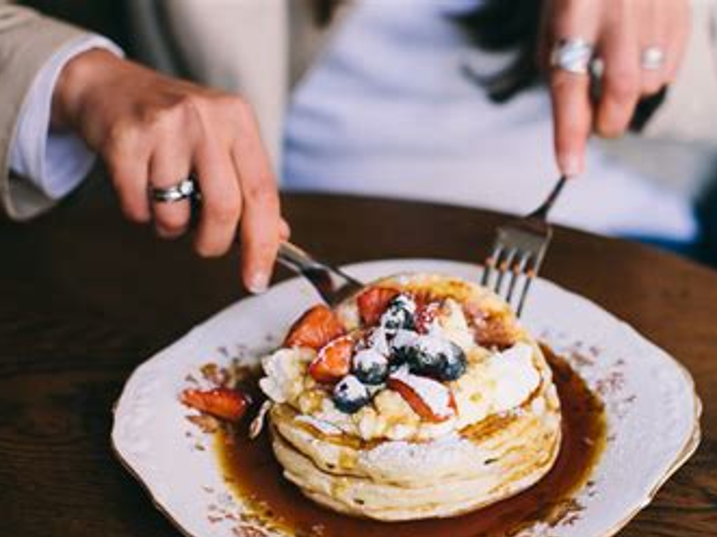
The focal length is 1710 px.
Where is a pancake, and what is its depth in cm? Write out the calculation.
Position in the image: (412, 401)
Opposite edges: (274, 405), (557, 399)
Apparent size = sqrt((557 - 274)^2 + (405 - 399)^2) = 283 px
Real size ≈ 10.7 cm
Depth = focal length * real size / apparent size = 1710 * 10.7 / 283 = 64.7 cm
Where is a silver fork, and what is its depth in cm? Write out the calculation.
Position in the image: (520, 252)
Opposite edges: (499, 295), (562, 176)
Apparent size = sqrt((562 - 499)^2 + (295 - 176)^2) = 135 px
Real size ≈ 6.1 cm
Depth = focal length * real size / apparent size = 1710 * 6.1 / 135 = 77.3 cm
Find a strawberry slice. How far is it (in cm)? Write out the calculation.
Position in the image: (217, 401)
Opposite edges: (180, 395), (248, 405)
Apparent size = sqrt((248 - 180)^2 + (405 - 395)^2) = 69 px
Real size ≈ 2.7 cm
Depth = focal length * real size / apparent size = 1710 * 2.7 / 69 = 66.9 cm
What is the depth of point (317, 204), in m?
0.886
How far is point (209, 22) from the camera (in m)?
0.935
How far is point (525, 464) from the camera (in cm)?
65.0
